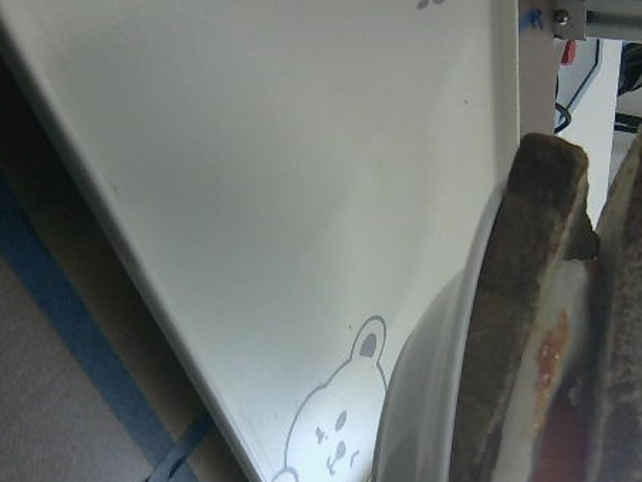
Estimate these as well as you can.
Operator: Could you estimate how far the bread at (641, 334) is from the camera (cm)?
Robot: 12.1 cm
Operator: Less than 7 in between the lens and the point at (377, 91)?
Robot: nope
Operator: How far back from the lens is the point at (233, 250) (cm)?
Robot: 21.7 cm
